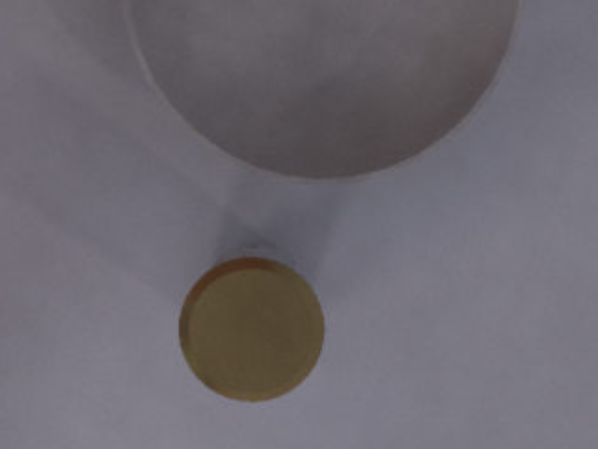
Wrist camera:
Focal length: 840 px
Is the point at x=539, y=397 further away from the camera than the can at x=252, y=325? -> yes
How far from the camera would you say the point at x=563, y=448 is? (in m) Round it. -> approximately 0.44 m
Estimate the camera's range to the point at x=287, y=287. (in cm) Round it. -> approximately 30 cm
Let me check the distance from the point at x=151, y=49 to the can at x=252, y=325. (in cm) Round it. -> approximately 16 cm
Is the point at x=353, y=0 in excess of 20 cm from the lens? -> yes
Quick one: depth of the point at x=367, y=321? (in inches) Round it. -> approximately 17 in
